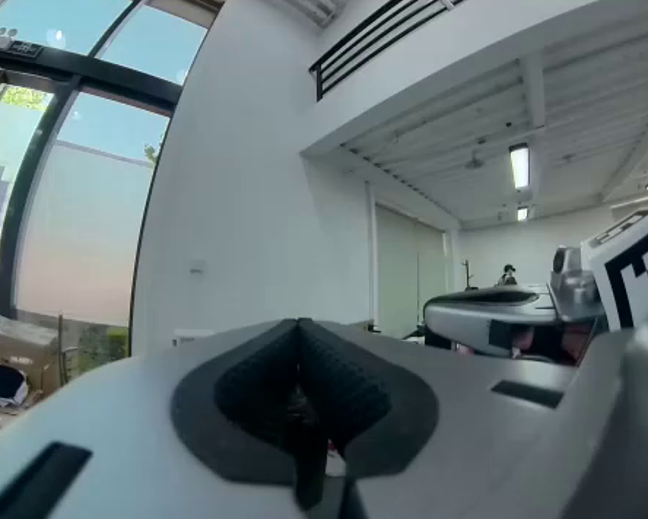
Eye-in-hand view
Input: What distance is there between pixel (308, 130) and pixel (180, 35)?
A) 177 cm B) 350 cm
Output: A
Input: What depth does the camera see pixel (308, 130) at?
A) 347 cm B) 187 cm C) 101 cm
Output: B
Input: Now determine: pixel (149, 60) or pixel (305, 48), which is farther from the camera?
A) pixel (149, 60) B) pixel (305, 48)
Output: B
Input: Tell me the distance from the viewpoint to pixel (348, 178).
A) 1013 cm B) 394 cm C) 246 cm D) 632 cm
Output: C
